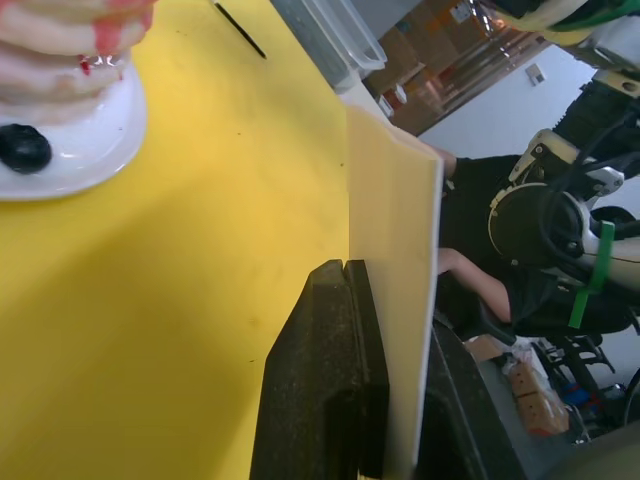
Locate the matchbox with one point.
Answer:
(395, 290)

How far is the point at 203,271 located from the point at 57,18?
0.296 ft

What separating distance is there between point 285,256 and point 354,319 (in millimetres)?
137

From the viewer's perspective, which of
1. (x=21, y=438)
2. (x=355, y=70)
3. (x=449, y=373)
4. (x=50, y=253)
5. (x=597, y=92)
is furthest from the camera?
(x=355, y=70)

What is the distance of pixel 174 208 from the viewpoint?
15.8 centimetres

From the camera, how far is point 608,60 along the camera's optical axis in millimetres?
243

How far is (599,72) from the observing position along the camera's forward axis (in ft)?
0.84

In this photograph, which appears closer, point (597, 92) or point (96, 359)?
point (96, 359)

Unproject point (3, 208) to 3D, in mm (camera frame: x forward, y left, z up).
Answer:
(112, 92, 10)

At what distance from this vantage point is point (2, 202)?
11.3 cm

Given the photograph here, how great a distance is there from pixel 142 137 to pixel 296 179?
0.12m

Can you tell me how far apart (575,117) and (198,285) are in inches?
10.65

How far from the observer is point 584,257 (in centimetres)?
27.0

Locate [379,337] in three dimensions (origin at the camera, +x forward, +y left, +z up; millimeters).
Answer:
(63, -9, -15)

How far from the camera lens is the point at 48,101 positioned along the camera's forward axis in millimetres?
112

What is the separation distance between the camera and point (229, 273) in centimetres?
16.3

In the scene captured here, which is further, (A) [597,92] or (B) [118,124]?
(A) [597,92]

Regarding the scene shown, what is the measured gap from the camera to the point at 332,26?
422 mm
